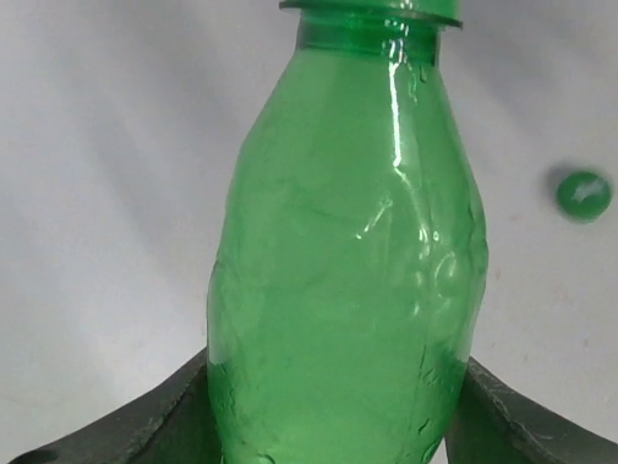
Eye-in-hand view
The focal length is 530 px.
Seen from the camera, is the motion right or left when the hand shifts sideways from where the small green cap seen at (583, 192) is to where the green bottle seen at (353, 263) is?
left
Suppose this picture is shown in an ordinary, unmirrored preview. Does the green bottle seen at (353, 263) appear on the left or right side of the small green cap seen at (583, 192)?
left
